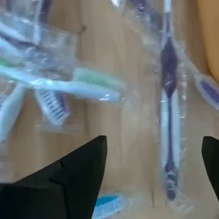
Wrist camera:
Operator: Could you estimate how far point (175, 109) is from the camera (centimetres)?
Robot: 14.8cm.
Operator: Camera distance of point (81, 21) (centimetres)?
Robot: 15.1cm.
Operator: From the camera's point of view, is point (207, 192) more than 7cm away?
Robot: Yes.
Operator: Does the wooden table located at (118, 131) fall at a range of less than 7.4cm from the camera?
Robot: No.
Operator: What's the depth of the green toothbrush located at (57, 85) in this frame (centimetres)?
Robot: 13.4cm.
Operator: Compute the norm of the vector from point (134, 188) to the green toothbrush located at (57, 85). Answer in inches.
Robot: 3.6in.
